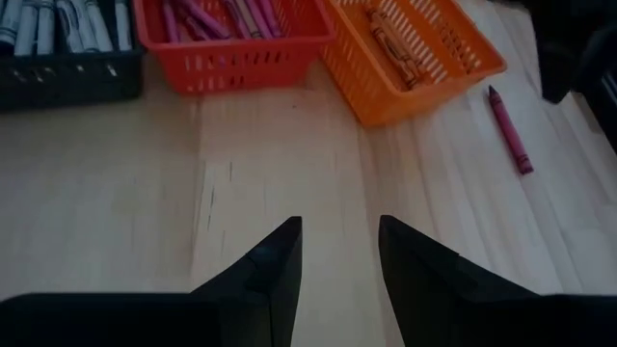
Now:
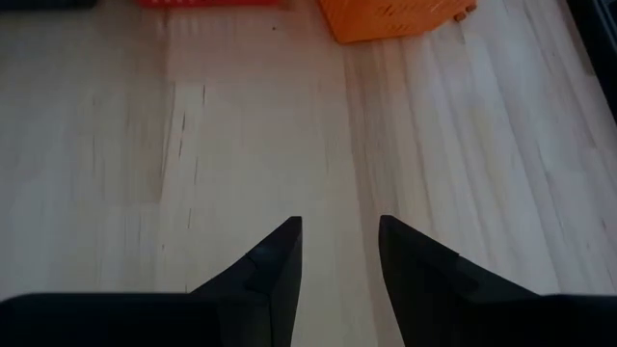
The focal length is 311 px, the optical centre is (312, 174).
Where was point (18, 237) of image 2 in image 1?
hidden
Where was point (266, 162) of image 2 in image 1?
hidden
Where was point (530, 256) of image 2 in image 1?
hidden
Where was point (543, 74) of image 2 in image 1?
[549, 135]
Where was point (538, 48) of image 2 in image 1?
[542, 111]
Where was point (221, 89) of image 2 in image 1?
[246, 165]
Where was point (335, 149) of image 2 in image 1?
[352, 218]
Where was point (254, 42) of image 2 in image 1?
[275, 121]
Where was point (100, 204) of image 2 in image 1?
[136, 278]
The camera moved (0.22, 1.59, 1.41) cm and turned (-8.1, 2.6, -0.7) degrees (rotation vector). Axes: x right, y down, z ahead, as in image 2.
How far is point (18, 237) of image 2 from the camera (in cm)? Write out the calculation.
In image 1: hidden, so can't triangulate
Depth by eye ≈ 13.6 cm
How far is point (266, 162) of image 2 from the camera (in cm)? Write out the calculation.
In image 1: hidden, so can't triangulate
Depth by eye ≈ 18.0 cm
